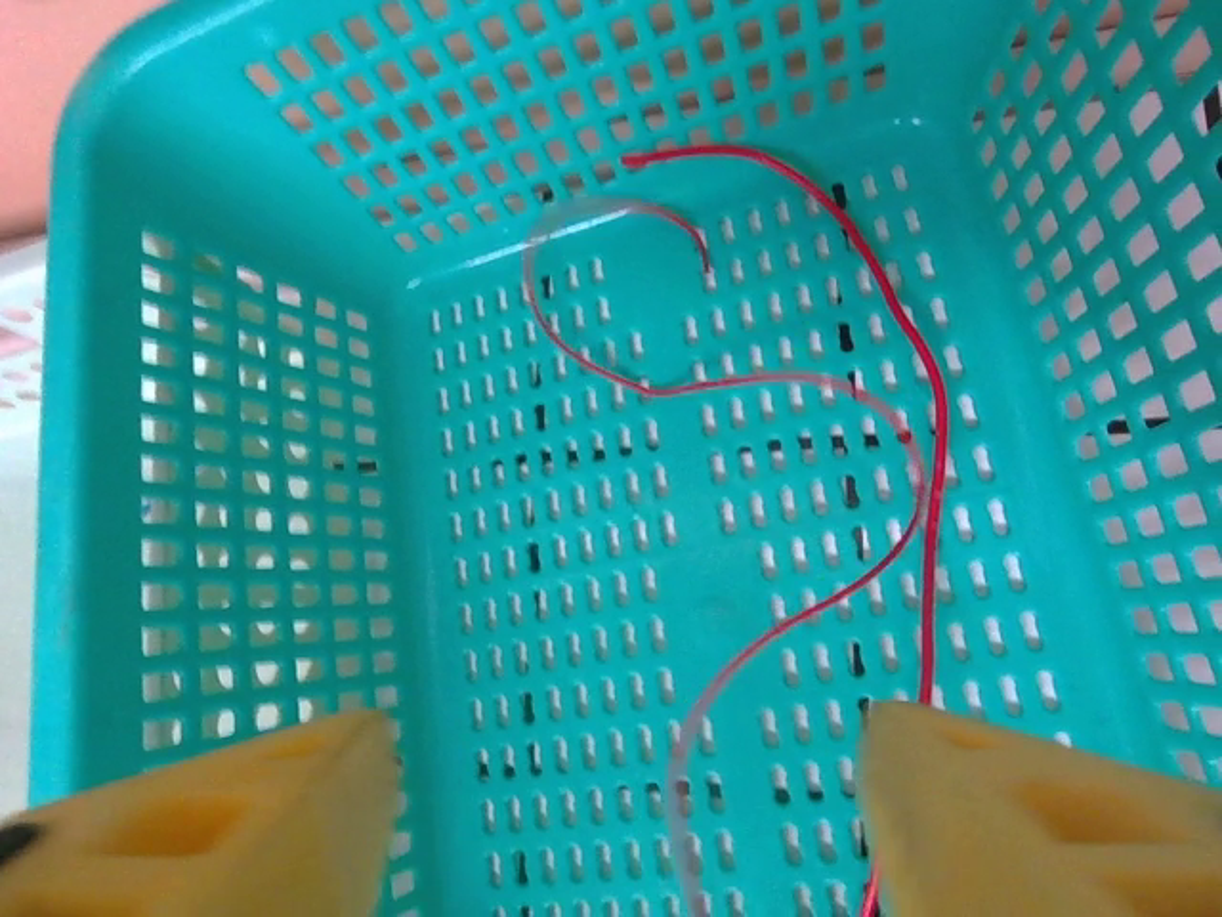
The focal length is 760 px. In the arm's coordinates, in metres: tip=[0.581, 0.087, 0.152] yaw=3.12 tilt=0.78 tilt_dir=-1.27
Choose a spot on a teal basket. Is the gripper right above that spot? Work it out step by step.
Teal basket: pixel (337, 488)
Spot straight below the gripper: (762, 702)
Gap right in the image ≈ -0.120 m
Gap up in the image ≈ 0.064 m
Image right, in the arm's axes = (cos(yaw), sin(yaw)) = (cos(3.12), sin(3.12)) = (-1.000, 0.022)
Image up, in the arm's axes = (-sin(yaw), cos(yaw)) = (-0.022, -1.000)
Move = gap right · image right + gap up · image up = -0.120 · (-1.000, 0.022) + 0.064 · (-0.022, -1.000) = (0.119, -0.067) m
Target = tip + move = (0.581, 0.087) + (0.119, -0.067) = (0.700, 0.020) m
Distance to move = √(0.119² + (-0.067)²) = 0.137 m
Lined up (within 0.02 m)? 0.137 ≥ 0.02, so no
